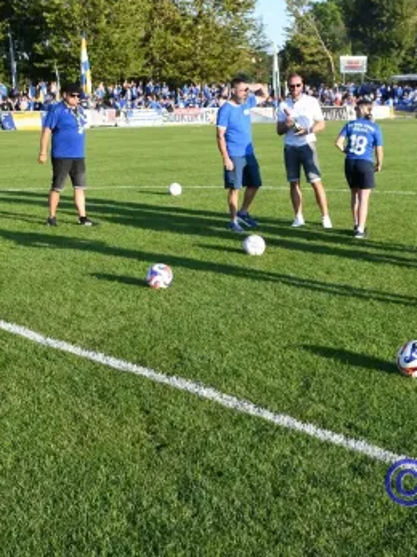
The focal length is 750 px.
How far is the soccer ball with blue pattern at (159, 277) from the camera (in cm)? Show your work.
Opposite edges: (145, 276), (173, 276)
Real size ≈ 26.8 cm
Size in pixels = 173 - 145 = 28 px
Distance from the camera = focal length × real size / size in pixels = 750 × 26.8 / 28 = 717.9 cm
